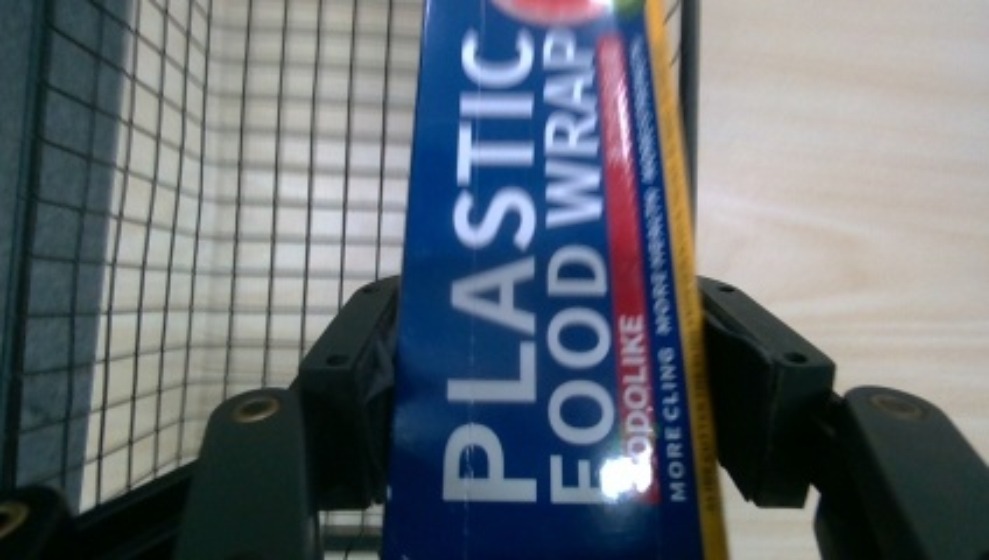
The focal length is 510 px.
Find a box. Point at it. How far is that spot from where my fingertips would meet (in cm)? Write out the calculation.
Where the fingertips would meet: pixel (537, 313), depth ≈ 11.4 cm
Box: pixel (551, 460), depth ≈ 7.1 cm
Forward = object depth - fingertip depth = 7.1 - 11.4 = -4.3 cm
Right of the fingertips ≈ -0.2 cm
Down from the fingertips ≈ 1.8 cm
Total distance = sqrt(forward^2 + right^2 + down^2) = sqrt((-4.3)^2 + (-0.2)^2 + 1.8^2) = 4.7 cm
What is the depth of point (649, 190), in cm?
8.3
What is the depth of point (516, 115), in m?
0.087
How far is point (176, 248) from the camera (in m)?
0.185
